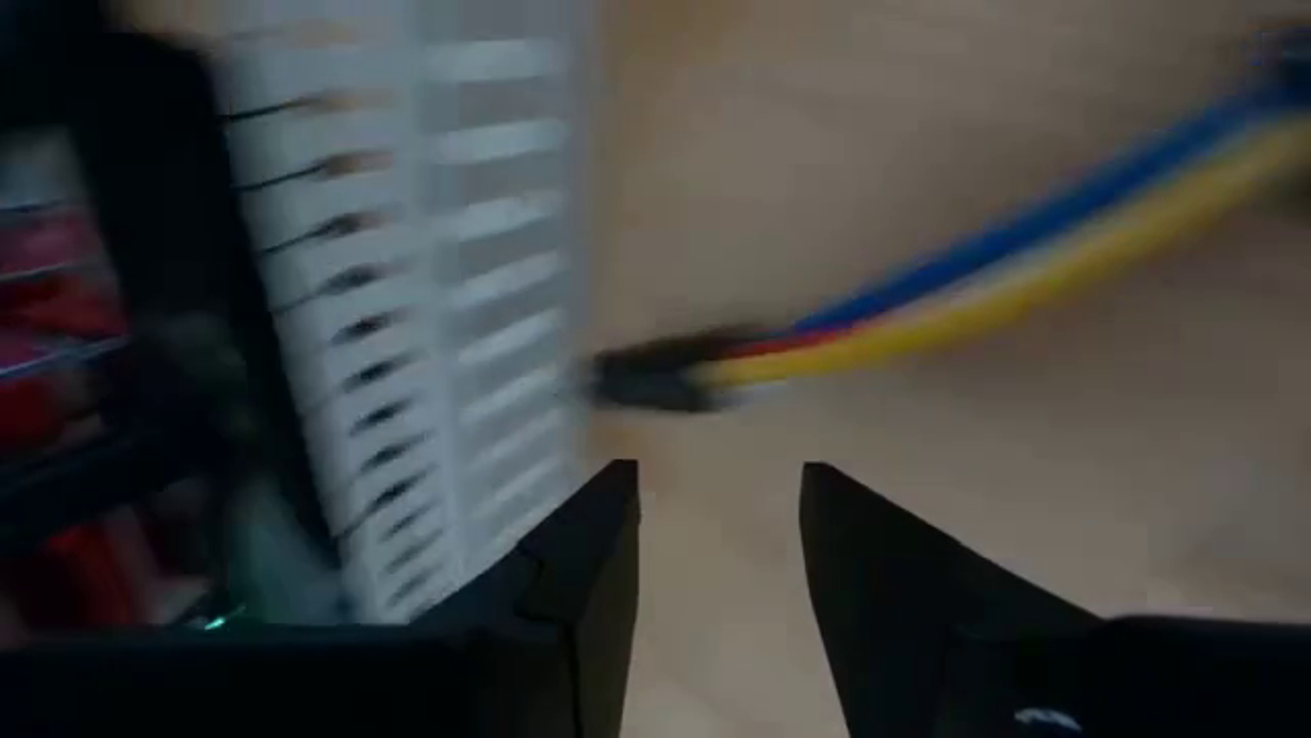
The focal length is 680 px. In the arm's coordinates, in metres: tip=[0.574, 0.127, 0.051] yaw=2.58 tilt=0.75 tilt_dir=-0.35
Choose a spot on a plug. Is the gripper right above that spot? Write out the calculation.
Plug: at (660, 380)
Going straight down, the gripper lands at: (814, 414)
Gap right in the picture ≈ -0.027 m
Gap up in the picture ≈ 0.002 m
Picture right, in the arm's axes = (cos(yaw), sin(yaw)) = (cos(2.58), sin(2.58)) = (-0.846, 0.533)
Picture up, in the arm's axes = (-sin(yaw), cos(yaw)) = (-0.533, -0.846)
Move = gap right × picture right + gap up × picture up = -0.027 × (-0.846, 0.533) + 0.002 × (-0.533, -0.846) = (0.022, -0.016) m
New position = tip + move = (0.574, 0.127) + (0.022, -0.016) = (0.596, 0.111) m
Length of the move = √(0.022² + (-0.016)²) = 0.027 m
Lined up (within 0.02 m)? 0.027 ≥ 0.02, so no
